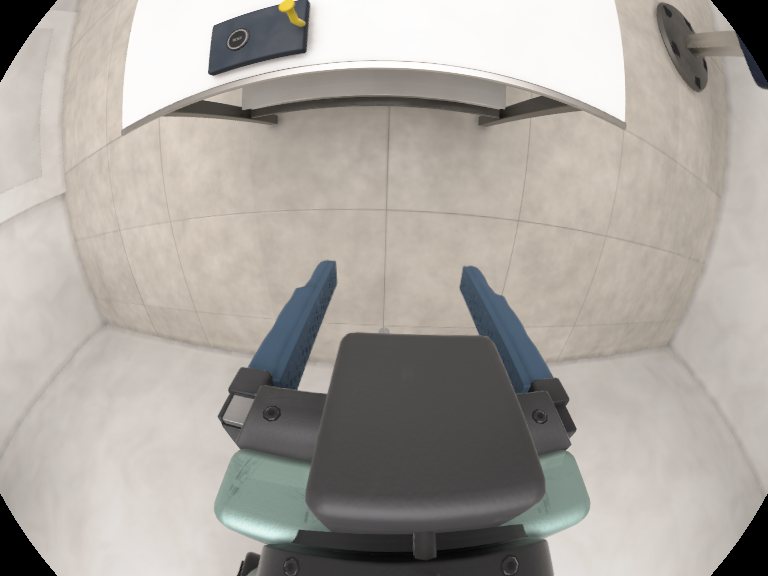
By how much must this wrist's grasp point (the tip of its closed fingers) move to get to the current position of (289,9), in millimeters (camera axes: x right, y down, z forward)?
(-118, -308, -6)

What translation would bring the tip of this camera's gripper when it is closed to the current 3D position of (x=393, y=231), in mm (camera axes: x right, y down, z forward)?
(31, -234, 943)

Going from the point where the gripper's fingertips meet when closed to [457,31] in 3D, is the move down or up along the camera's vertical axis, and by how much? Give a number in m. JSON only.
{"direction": "up", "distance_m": 0.341}

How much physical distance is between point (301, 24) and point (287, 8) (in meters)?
0.052

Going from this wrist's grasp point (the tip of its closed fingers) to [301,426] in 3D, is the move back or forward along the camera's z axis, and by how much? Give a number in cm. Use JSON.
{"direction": "back", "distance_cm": 11.6}

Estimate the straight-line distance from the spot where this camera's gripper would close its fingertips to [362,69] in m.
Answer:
0.297

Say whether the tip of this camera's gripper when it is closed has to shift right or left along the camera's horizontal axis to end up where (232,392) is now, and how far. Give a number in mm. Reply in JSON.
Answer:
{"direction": "left", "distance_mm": 57}

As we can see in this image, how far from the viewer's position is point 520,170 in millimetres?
945

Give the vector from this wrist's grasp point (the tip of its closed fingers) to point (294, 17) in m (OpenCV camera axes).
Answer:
(-0.119, -0.320, 0.014)

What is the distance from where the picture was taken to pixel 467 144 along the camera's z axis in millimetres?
913

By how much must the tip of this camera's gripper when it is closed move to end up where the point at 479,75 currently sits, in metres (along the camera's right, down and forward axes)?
(0.118, -0.277, 0.086)

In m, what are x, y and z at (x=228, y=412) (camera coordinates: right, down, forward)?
(-0.045, 0.036, 0.061)

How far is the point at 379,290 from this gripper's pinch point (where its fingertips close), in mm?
1089

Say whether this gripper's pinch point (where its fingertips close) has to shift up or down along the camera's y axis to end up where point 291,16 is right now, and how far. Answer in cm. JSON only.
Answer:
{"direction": "up", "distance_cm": 31.8}

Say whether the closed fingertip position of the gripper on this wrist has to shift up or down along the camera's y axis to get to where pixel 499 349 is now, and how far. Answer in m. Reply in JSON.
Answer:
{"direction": "down", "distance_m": 0.034}

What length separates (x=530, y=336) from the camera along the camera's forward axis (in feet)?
4.514

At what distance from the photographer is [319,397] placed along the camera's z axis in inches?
2.39

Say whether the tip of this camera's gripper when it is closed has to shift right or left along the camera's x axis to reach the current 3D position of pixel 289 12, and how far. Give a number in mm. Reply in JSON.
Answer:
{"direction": "left", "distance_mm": 122}
